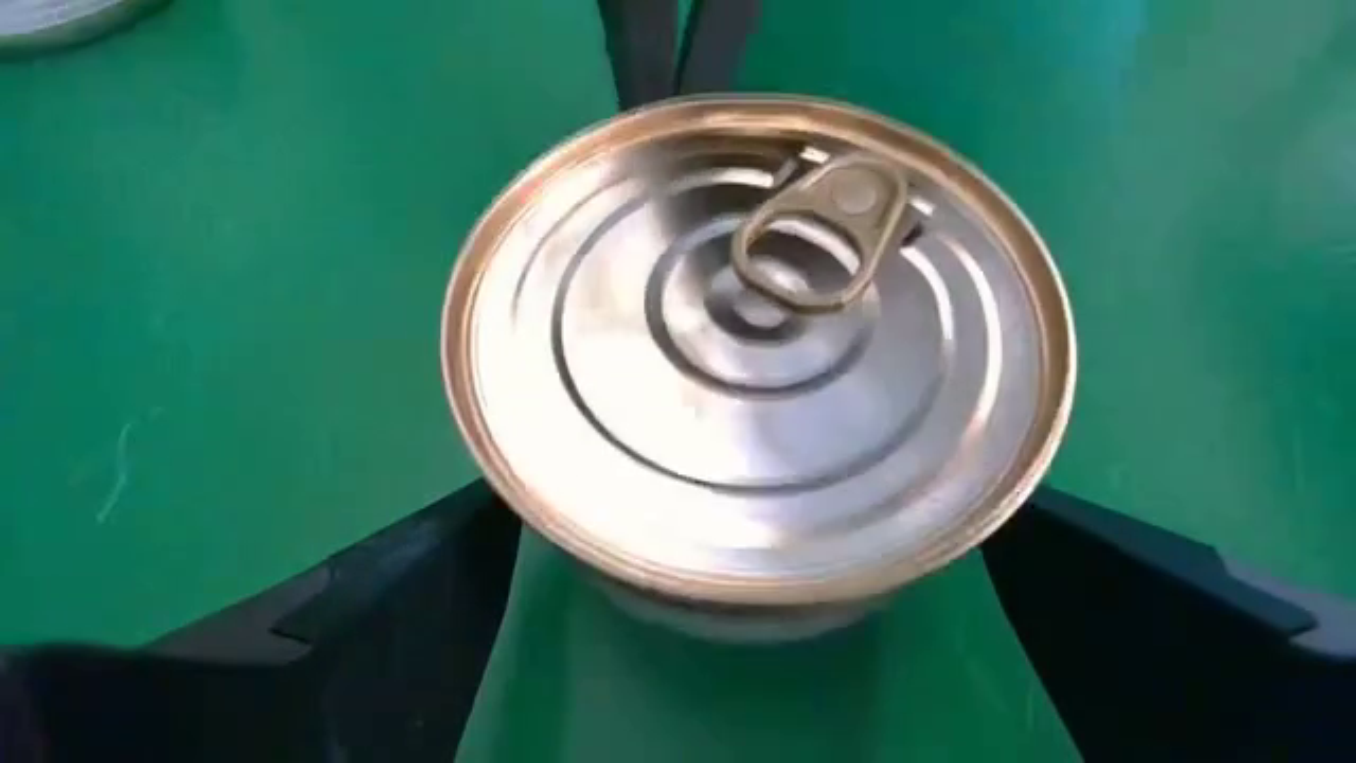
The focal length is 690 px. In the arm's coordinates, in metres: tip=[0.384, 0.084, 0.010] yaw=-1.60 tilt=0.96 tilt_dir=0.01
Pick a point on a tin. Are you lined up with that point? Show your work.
Tin: at (755, 338)
Going straight down, the gripper lands at: (758, 502)
Gap right in the image ≈ 0.000 m
Gap up in the image ≈ 0.009 m
Image right, in the arm's axes = (cos(yaw), sin(yaw)) = (cos(-1.60), sin(-1.60)) = (-0.029, -1.000)
Image up, in the arm's axes = (-sin(yaw), cos(yaw)) = (1.000, -0.029)
Move = gap right × image right + gap up × image up = 0.000 × (-0.029, -1.000) + 0.009 × (1.000, -0.029) = (0.009, 0.000) m
Goal = tip + move = (0.384, 0.084) + (0.009, 0.000) = (0.393, 0.084) m
Distance to move = √(0.009² + 0.000²) = 0.009 m
Lined up (within 0.02 m)? 0.009 < 0.02, so yes
